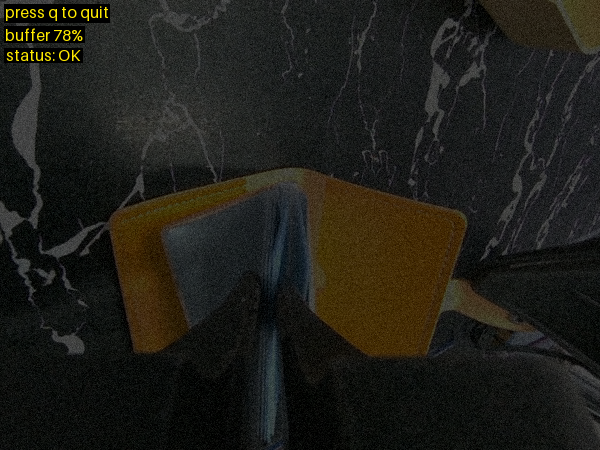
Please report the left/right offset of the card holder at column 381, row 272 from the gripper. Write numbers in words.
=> Right by five centimetres.
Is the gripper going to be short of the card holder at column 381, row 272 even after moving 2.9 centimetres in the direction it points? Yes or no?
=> No.
